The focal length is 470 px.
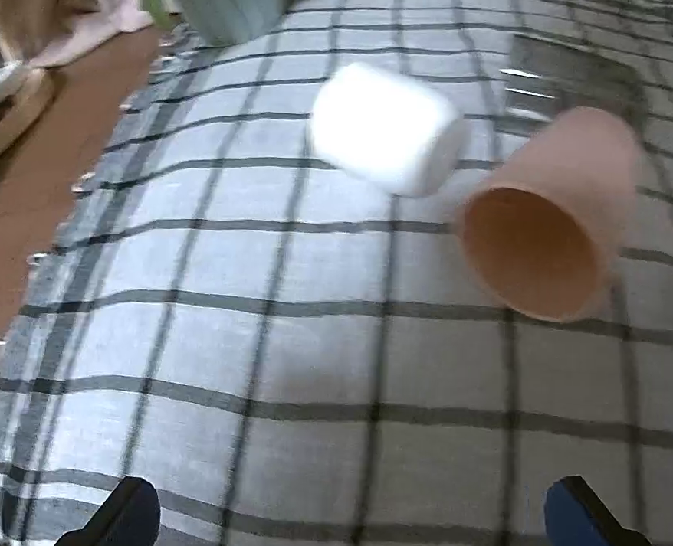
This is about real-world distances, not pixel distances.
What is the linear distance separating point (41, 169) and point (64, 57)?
11.65 inches

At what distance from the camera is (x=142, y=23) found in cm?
55.6

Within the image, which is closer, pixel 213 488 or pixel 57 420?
pixel 213 488

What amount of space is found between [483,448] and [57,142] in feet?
1.550

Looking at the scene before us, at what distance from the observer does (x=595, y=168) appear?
18.4 cm

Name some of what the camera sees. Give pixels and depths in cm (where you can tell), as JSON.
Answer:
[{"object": "pink cup", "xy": [549, 217], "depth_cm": 22.2}, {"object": "glass container", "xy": [568, 72]}, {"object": "white mug", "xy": [384, 129], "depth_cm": 23.4}]

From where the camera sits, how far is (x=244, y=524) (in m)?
0.177

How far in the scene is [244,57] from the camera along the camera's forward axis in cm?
41.6

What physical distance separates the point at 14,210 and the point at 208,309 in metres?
0.270

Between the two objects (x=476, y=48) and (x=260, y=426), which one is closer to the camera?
(x=260, y=426)

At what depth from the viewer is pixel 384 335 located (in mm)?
220

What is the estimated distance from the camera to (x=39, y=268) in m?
0.296

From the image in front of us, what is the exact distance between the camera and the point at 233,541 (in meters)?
0.173

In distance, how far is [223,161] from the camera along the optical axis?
1.037ft

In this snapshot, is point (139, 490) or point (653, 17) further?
point (653, 17)

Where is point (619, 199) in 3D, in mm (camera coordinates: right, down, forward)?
(127, -38, 185)

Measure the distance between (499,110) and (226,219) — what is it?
199 millimetres

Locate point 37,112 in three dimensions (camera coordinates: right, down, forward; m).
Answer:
(-0.355, -0.206, 0.460)
